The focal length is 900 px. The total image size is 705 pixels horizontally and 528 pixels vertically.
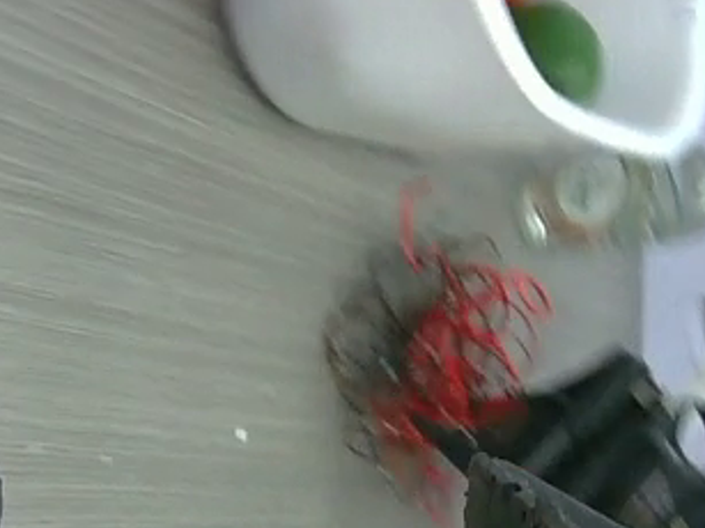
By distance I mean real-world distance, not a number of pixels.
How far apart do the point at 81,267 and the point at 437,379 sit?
0.763ft

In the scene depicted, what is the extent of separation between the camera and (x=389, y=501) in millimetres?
505

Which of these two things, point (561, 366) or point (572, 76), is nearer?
point (572, 76)

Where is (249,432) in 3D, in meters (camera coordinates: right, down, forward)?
(-0.049, 0.080, 0.420)

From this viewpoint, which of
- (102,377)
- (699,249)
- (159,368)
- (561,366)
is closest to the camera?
(102,377)

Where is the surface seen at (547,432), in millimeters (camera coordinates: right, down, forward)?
(96, 84, 455)

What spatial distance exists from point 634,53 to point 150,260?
1.078ft

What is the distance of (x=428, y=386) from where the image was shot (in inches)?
20.16

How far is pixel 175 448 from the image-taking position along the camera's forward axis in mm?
383

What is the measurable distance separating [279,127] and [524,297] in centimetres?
27.0

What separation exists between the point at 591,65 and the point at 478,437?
8.60 inches

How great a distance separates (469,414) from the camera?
487 mm

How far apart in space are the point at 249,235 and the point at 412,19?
0.416ft

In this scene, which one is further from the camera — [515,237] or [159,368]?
[515,237]

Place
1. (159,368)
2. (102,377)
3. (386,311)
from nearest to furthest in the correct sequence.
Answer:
(102,377) → (159,368) → (386,311)

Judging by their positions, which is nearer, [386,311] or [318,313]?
[318,313]

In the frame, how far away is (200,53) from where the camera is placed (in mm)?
423

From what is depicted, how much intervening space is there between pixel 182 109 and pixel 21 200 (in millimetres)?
99

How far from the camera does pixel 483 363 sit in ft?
1.808

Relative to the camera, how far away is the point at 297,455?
446 millimetres

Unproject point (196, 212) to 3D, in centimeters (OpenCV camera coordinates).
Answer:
(-7.1, -2.3, 40.9)

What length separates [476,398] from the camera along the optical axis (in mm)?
496

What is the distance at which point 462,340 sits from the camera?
0.539 metres
